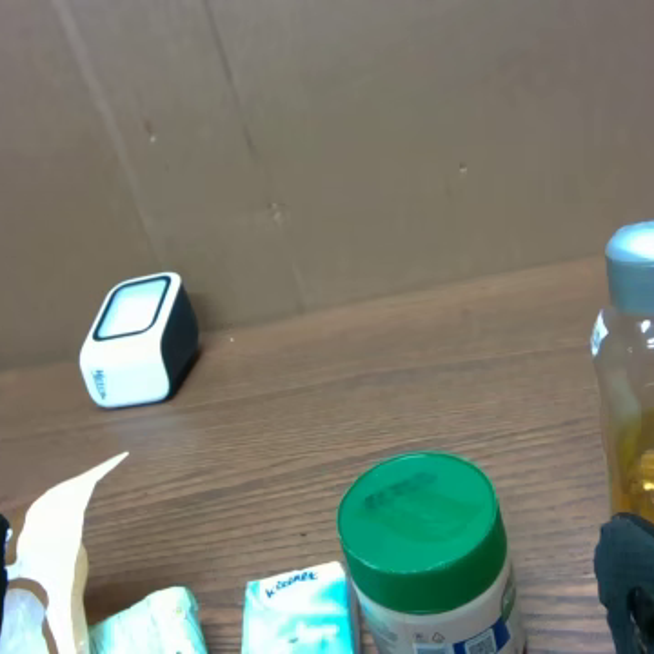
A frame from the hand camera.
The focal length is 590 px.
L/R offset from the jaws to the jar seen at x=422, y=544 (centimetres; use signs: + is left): -3.9
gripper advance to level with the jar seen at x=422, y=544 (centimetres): 9.5
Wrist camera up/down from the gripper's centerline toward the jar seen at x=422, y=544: down
